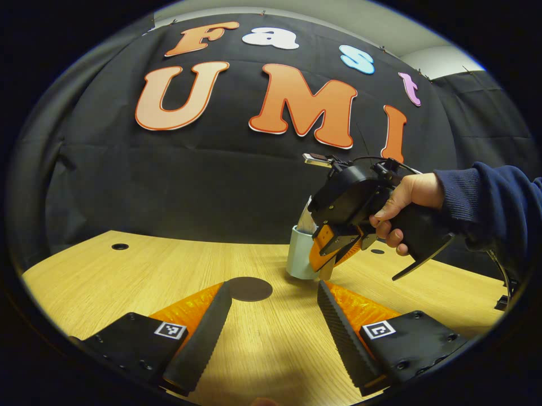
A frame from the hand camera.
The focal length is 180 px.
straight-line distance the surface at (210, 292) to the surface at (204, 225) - 0.46 meters.
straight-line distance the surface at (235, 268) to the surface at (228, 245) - 0.17 meters.
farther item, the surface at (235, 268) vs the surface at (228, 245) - The surface at (228, 245).
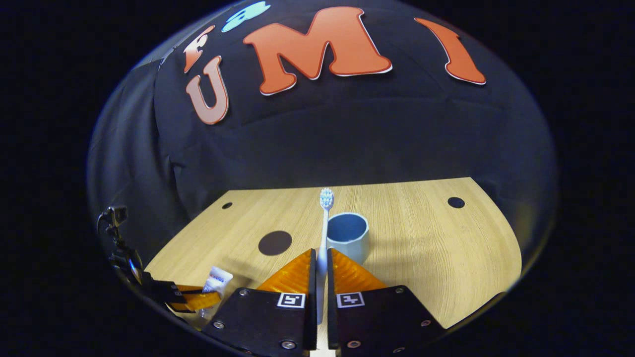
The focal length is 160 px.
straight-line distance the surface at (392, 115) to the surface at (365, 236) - 0.34 meters.
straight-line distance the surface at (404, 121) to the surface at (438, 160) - 0.19 meters.
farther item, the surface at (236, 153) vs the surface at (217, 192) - The surface at (217, 192).
